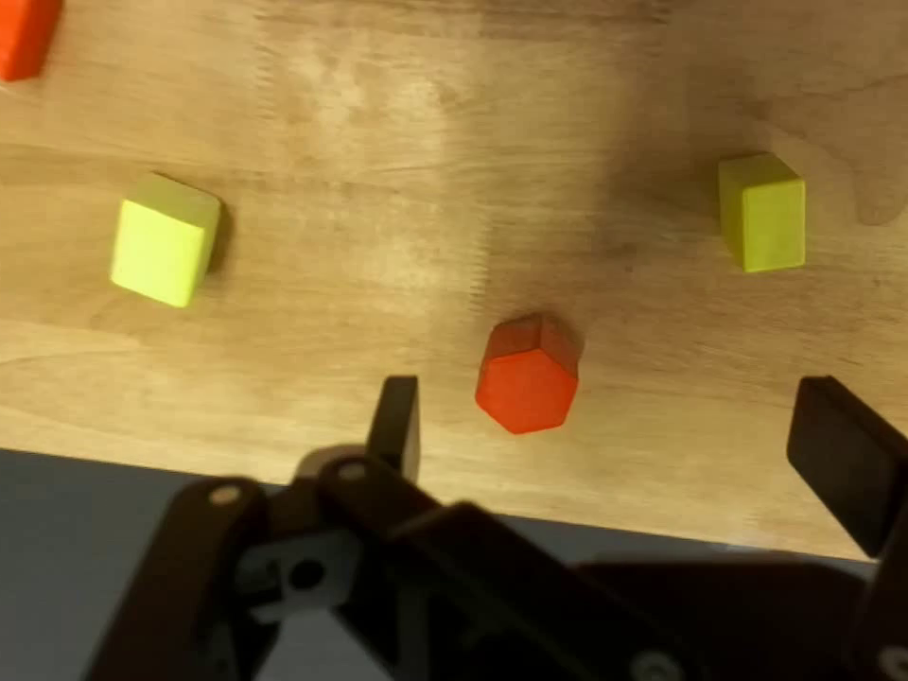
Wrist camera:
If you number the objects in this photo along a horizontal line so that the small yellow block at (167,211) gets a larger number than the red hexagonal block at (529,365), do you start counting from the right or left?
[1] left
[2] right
[2] right

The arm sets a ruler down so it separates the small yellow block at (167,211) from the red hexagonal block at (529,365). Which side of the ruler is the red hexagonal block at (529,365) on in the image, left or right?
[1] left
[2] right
[2] right

